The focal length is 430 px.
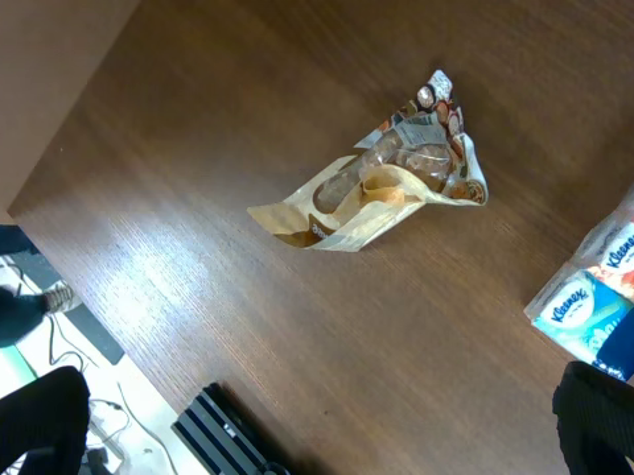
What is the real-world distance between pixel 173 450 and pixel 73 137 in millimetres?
1397

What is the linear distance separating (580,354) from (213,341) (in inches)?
13.56

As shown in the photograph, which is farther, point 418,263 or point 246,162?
point 246,162

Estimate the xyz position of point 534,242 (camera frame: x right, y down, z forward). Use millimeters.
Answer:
(186, 4, 356)

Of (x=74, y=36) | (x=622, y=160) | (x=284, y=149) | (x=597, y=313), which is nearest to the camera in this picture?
(x=597, y=313)

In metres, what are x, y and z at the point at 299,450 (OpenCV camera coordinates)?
(-0.017, 0.213, 0.428)

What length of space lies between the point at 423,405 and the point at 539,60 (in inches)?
12.70

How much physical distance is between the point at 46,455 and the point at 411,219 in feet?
1.124

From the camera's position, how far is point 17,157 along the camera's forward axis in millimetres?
530

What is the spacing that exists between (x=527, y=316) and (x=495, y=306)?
0.034 meters

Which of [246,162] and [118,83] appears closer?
[246,162]

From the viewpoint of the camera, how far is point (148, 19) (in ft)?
1.635

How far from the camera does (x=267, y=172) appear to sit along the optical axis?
0.444 metres

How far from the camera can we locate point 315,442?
42.3 centimetres

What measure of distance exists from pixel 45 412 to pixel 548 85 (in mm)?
402

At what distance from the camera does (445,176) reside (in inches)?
13.13

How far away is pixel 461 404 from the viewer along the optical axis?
1.229 ft

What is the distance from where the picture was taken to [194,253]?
0.473 metres

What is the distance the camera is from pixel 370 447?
1.321 feet

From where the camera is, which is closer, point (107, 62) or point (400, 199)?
point (400, 199)

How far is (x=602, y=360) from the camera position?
0.289 meters

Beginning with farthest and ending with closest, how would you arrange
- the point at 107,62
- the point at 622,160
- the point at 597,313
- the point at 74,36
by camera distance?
the point at 107,62, the point at 74,36, the point at 622,160, the point at 597,313

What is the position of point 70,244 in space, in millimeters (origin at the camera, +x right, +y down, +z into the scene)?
(-298, 9, 536)
